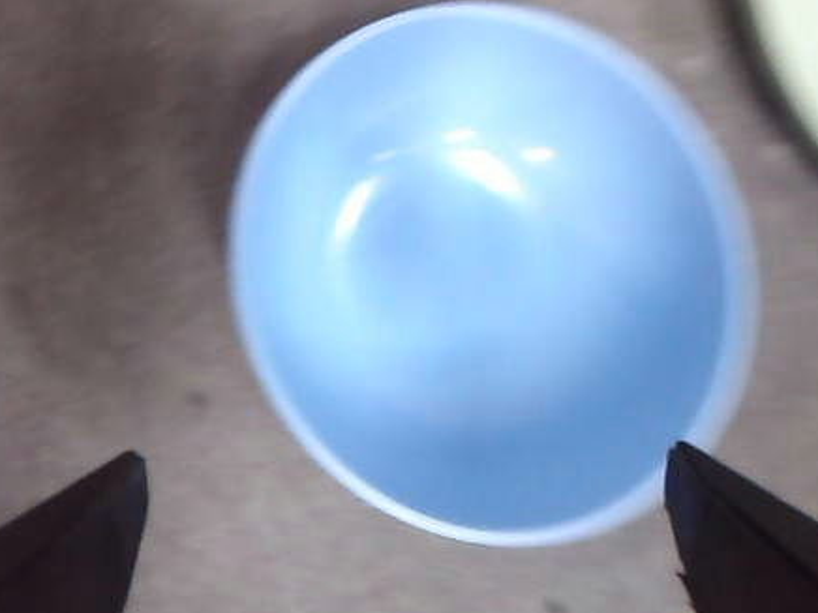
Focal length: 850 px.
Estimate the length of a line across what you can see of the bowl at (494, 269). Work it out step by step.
Actual span: about 13.9 cm
Edge pixels: (494, 4), (494, 546)
Span in pixels = 546 - 4 = 542 px
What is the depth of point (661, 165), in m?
0.25
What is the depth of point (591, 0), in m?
0.30
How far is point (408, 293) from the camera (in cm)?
25.8
